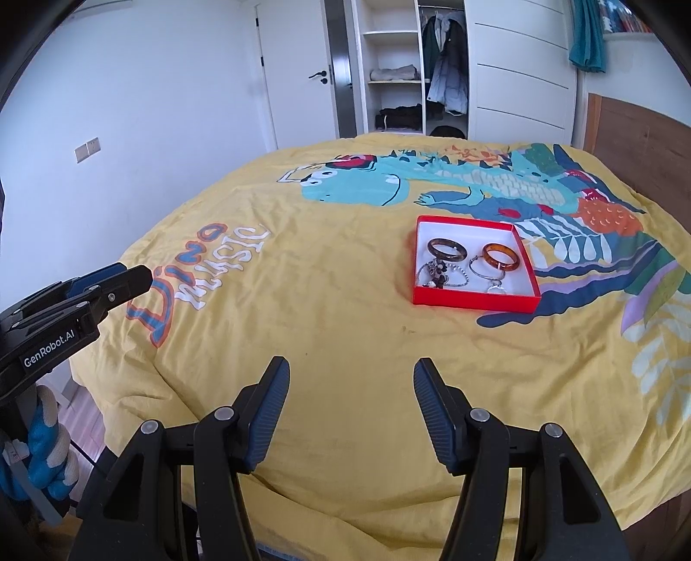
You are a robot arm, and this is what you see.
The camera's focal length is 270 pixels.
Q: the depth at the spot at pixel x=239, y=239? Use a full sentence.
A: In camera coordinates, the spot at pixel x=239, y=239 has a depth of 57.3 centimetres.
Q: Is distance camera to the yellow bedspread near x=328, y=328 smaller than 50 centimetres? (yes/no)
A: yes
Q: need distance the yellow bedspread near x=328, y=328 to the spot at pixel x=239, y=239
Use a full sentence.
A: The segment joining the yellow bedspread near x=328, y=328 and the spot at pixel x=239, y=239 has a length of 35.3 centimetres.
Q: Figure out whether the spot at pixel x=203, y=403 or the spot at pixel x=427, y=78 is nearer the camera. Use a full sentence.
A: Out of the spot at pixel x=427, y=78 and the spot at pixel x=203, y=403, closest to the camera is the spot at pixel x=203, y=403.
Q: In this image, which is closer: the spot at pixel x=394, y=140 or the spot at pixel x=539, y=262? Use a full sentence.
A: From the camera's viewpoint, the closer of the spot at pixel x=394, y=140 and the spot at pixel x=539, y=262 is the spot at pixel x=539, y=262.
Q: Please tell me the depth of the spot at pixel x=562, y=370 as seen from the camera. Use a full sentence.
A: The depth at the spot at pixel x=562, y=370 is 26.5 centimetres.
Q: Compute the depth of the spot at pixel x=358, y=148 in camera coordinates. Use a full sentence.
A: Along the camera's viewing axis, the spot at pixel x=358, y=148 is 107.5 centimetres out.
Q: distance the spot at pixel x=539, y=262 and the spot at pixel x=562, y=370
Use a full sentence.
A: The distance from the spot at pixel x=539, y=262 to the spot at pixel x=562, y=370 is 23.9 centimetres.
